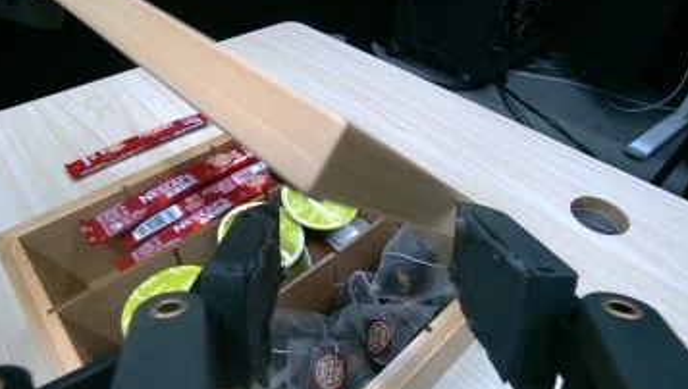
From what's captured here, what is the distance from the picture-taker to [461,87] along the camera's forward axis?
184.5 cm

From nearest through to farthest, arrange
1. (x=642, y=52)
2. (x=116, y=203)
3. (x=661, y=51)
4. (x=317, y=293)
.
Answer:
(x=317, y=293) → (x=116, y=203) → (x=642, y=52) → (x=661, y=51)

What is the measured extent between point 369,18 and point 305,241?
1734mm

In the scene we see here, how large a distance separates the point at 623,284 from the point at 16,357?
0.446 meters

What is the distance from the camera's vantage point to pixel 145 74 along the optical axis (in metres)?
0.557

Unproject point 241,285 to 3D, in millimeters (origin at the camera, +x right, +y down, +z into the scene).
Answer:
(-17, 15, 70)

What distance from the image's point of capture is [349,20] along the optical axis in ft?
6.015

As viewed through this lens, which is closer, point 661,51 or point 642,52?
point 642,52

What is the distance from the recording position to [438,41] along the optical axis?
5.860 ft

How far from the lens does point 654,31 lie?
1475 millimetres

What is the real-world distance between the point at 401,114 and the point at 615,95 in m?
1.783

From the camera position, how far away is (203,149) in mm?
317

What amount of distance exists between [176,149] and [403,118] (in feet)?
0.847

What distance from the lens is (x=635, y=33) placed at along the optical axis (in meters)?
1.550

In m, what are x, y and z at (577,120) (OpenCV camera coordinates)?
(0.942, -0.300, 1.727)

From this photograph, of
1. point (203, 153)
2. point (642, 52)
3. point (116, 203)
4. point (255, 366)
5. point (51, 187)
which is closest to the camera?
point (255, 366)

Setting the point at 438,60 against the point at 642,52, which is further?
the point at 438,60

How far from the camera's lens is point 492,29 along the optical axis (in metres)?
1.652

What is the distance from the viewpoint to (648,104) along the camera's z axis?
5.874 feet

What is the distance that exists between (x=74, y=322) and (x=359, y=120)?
355mm

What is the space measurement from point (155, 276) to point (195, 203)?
7.3 centimetres

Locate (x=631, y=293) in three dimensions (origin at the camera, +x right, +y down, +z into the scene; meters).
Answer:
(0.223, 0.077, 0.329)
